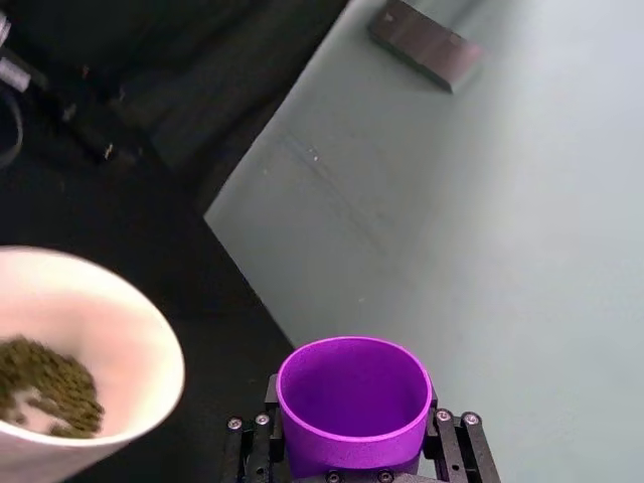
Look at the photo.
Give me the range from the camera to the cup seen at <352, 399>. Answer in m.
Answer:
0.162 meters
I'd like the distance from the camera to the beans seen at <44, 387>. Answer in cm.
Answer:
24.2 centimeters
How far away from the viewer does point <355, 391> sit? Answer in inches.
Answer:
6.4 inches
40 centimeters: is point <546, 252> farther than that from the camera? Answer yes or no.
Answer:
yes
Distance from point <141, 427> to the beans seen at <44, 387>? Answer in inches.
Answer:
3.5 inches
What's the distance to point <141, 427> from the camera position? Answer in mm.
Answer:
202 millimeters
